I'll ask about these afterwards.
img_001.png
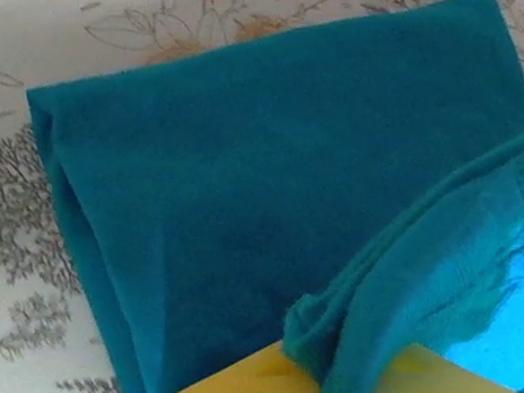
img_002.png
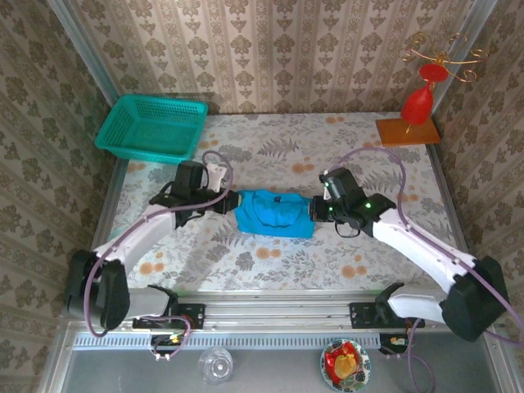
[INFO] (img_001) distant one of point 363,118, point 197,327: point 363,118
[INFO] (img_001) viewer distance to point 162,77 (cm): 22
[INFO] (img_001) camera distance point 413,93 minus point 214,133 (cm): 4
